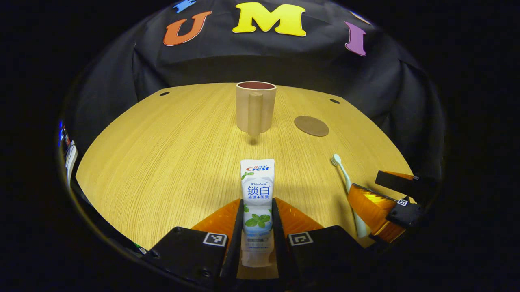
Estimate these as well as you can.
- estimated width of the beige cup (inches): 3
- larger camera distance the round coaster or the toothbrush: round coaster
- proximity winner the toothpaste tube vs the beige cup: toothpaste tube
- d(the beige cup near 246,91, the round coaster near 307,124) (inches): 7
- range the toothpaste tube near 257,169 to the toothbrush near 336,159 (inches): 6
